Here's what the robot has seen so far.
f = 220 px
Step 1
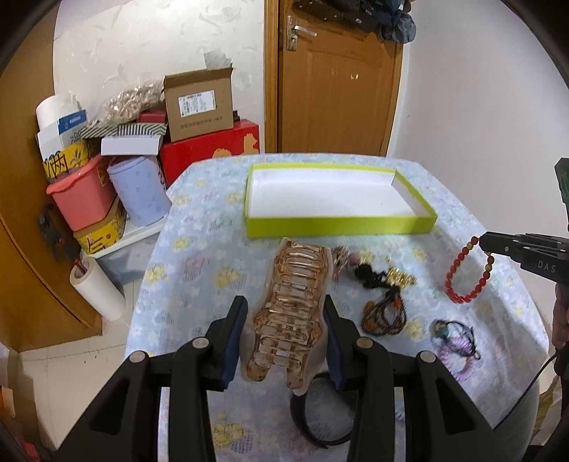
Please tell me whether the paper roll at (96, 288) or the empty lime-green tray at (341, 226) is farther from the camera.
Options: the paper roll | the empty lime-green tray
the paper roll
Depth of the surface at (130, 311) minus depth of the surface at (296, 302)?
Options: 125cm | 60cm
60cm
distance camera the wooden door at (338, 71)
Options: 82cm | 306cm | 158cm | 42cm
82cm
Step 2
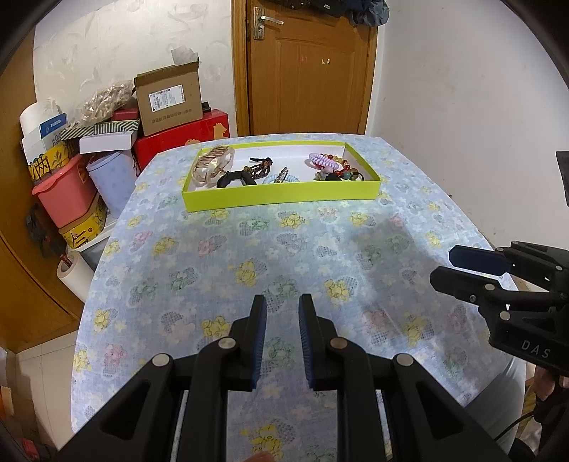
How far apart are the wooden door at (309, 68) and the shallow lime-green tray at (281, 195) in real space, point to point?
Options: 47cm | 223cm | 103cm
103cm
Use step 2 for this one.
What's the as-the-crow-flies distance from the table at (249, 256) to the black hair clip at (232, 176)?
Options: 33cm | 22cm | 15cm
15cm
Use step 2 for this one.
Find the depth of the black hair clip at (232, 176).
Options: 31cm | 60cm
31cm
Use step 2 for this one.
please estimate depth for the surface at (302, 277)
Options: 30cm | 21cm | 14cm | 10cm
21cm
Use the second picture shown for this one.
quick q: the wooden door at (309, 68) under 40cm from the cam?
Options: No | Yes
No
